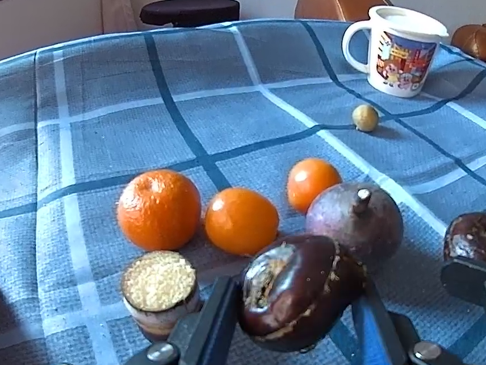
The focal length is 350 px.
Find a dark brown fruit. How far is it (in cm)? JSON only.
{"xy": [298, 283], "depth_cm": 9.8}
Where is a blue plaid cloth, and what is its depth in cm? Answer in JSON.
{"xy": [27, 148], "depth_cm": 23.0}
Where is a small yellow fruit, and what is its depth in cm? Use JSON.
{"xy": [365, 116], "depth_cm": 31.1}
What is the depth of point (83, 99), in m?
0.280
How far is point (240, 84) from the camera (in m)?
0.359
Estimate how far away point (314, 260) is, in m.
0.103
